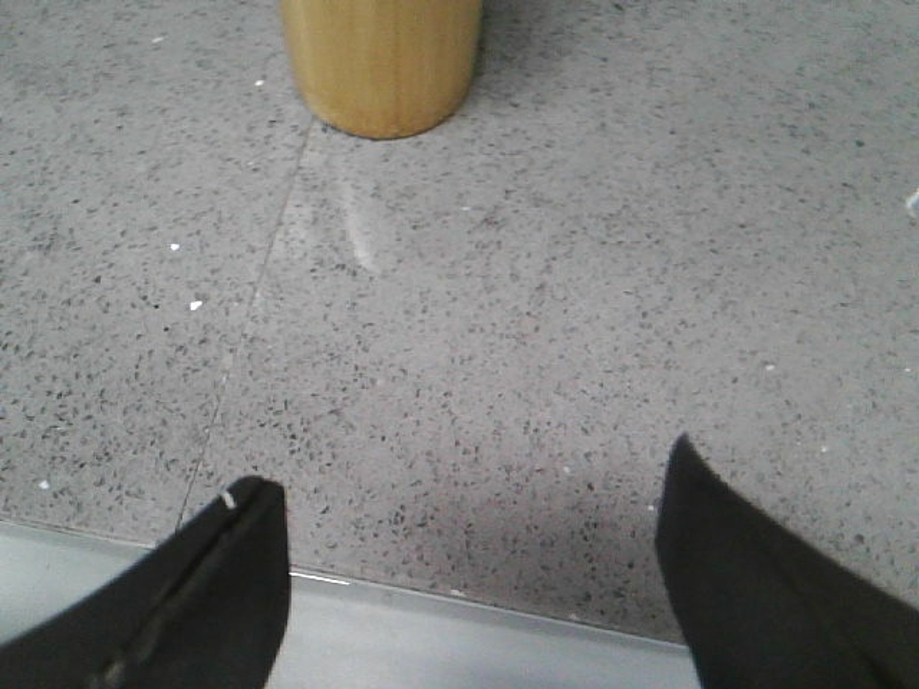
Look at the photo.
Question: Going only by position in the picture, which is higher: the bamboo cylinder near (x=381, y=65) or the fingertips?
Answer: The bamboo cylinder near (x=381, y=65) is higher in the picture.

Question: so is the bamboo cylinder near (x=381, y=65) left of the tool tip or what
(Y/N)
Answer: Y

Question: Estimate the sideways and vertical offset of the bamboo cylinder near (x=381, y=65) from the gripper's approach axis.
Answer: You'd move 32 millimeters left and 70 millimeters up.

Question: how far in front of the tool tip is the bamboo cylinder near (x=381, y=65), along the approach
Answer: 185 millimeters along the approach axis.

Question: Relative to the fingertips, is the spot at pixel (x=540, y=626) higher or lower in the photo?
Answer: The spot at pixel (x=540, y=626) is lower in the photo.

